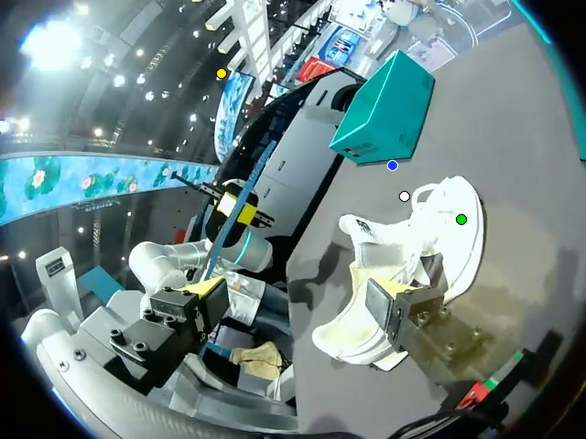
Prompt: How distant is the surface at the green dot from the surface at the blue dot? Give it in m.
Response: 0.35 meters

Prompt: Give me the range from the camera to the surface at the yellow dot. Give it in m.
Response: 5.12 meters

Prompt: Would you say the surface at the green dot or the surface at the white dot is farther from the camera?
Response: The surface at the white dot

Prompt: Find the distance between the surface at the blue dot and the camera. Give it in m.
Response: 0.48 meters

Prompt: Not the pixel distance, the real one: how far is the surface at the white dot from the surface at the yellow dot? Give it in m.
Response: 7.28 meters

